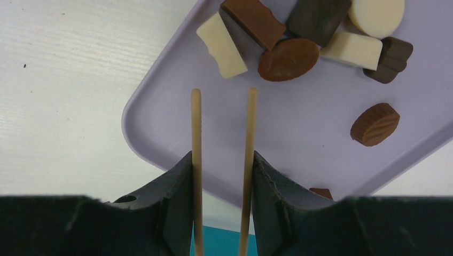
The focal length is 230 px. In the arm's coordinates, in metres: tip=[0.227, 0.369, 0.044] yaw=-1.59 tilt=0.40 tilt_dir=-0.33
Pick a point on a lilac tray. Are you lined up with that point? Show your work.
Lilac tray: pixel (312, 106)
Where the gripper would land: (218, 130)
Gap right in the image ≈ 0.072 m
Gap up in the image ≈ 0.017 m
Image right, in the arm's axes = (cos(yaw), sin(yaw)) = (cos(-1.59), sin(-1.59)) = (-0.019, -1.000)
Image up, in the arm's axes = (-sin(yaw), cos(yaw)) = (1.000, -0.019)
Move = gap right × image right + gap up × image up = 0.072 × (-0.019, -1.000) + 0.017 × (1.000, -0.019) = (0.016, -0.072) m
Goal = tip + move = (0.227, 0.369) + (0.016, -0.072) = (0.243, 0.297) m
Distance to move = √(0.016² + (-0.072)²) = 0.074 m
Lined up (within 0.02 m)? 0.074 ≥ 0.02, so no
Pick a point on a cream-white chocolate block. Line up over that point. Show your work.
Cream-white chocolate block: pixel (212, 33)
Where the gripper would land: (218, 130)
Gap right in the image ≈ -0.004 m
Gap up in the image ≈ 0.072 m
Image right, in the arm's axes = (cos(yaw), sin(yaw)) = (cos(-1.59), sin(-1.59)) = (-0.019, -1.000)
Image up, in the arm's axes = (-sin(yaw), cos(yaw)) = (1.000, -0.019)
Move = gap right × image right + gap up × image up = -0.004 × (-0.019, -1.000) + 0.072 × (1.000, -0.019) = (0.072, 0.003) m
Goal = tip + move = (0.227, 0.369) + (0.072, 0.003) = (0.299, 0.372) m
Distance to move = √(0.072² + 0.003²) = 0.072 m
Lined up before the move (within 0.02 m)? 0.072 ≥ 0.02, so no
